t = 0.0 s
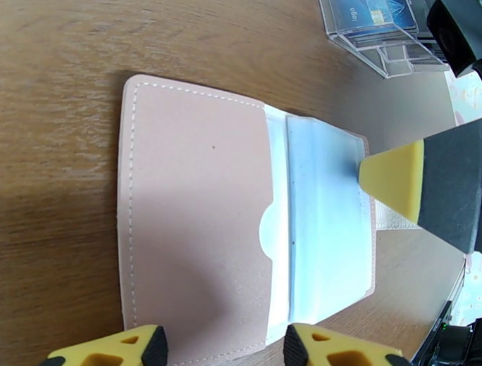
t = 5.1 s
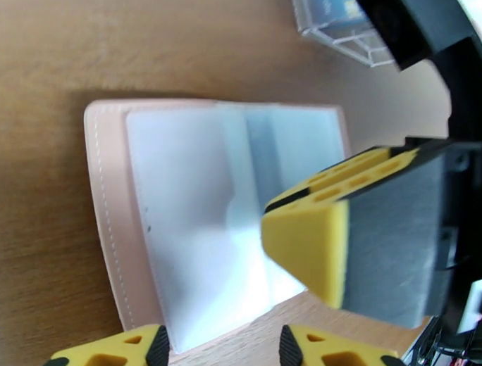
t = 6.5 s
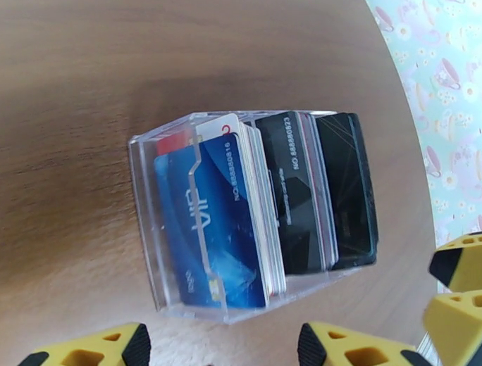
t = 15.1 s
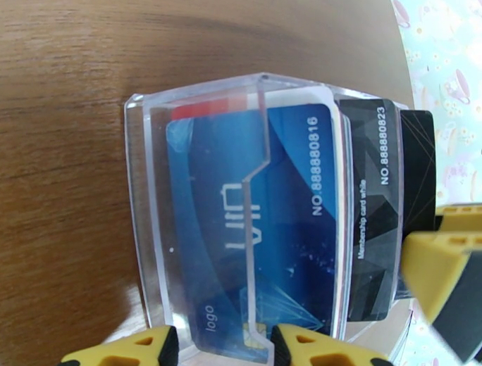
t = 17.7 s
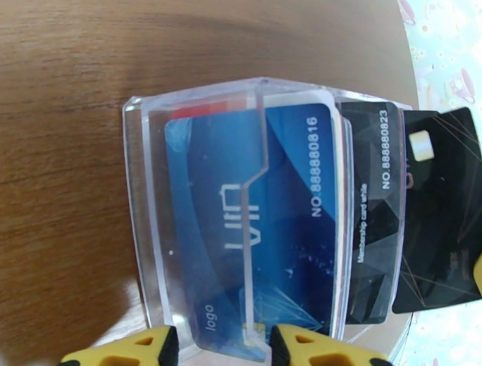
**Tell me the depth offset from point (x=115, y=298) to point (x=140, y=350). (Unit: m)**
I'd say -0.022 m.

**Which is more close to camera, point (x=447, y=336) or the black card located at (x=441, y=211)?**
The black card located at (x=441, y=211).

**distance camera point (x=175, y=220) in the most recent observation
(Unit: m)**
Depth: 0.086 m.

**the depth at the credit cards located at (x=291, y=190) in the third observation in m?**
Somewhere near 0.148 m.

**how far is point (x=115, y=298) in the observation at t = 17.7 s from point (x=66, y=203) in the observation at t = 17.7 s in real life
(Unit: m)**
0.037 m

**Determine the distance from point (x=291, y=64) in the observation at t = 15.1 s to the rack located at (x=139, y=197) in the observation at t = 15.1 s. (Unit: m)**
I'd say 0.112 m.

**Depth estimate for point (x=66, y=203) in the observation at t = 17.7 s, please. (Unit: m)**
Close to 0.080 m.

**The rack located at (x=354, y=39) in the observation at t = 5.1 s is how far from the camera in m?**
0.175 m or so.

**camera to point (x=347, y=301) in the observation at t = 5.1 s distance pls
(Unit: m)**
I'd estimate 0.081 m.

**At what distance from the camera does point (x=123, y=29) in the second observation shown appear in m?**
Depth: 0.109 m.

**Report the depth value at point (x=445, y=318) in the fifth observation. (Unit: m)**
Estimated at 0.463 m.

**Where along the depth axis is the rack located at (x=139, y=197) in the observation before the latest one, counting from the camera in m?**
Its depth is about 0.096 m.

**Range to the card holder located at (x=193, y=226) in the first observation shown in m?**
Depth: 0.101 m.

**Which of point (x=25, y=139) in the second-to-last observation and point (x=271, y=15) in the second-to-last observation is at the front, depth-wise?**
It's point (x=25, y=139) in the second-to-last observation.

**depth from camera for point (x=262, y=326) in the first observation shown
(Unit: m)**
Approximately 0.117 m.

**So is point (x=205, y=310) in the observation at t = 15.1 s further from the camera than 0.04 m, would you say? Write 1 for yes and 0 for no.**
1

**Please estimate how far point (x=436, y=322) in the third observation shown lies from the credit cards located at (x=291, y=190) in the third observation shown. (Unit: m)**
Somewhere around 0.099 m.

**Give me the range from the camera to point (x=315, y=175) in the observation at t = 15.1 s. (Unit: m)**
Somewhere near 0.071 m.

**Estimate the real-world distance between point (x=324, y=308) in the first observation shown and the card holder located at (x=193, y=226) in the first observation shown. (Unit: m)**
0.090 m or so.

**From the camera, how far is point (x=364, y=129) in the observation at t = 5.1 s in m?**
Roughly 0.202 m from the viewpoint.

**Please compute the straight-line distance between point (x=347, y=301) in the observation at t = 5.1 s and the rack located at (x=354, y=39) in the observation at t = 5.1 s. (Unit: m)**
Straight line: 0.171 m.

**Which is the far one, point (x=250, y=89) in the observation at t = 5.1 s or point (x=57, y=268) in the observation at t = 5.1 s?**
That's point (x=250, y=89) in the observation at t = 5.1 s.

